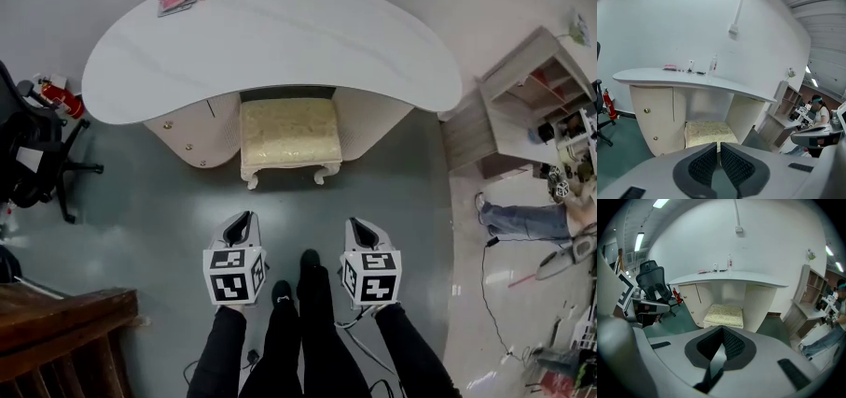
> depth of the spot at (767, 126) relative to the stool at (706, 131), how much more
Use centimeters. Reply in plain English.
The spot at (767, 126) is more remote from the camera than the stool at (706, 131) by 76.5cm.
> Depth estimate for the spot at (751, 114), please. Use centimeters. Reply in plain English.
The spot at (751, 114) lies at roughly 58.6cm from the camera.
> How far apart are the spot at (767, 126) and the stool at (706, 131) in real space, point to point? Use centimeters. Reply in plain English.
The stool at (706, 131) lies at a distance from the spot at (767, 126) of about 123.9cm.
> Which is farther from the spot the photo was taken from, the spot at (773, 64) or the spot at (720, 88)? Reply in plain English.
Of the spot at (773, 64) and the spot at (720, 88), the more remote from the camera is the spot at (773, 64).
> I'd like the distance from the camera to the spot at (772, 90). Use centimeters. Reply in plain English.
In camera coordinates, the spot at (772, 90) has a depth of 113.2cm.
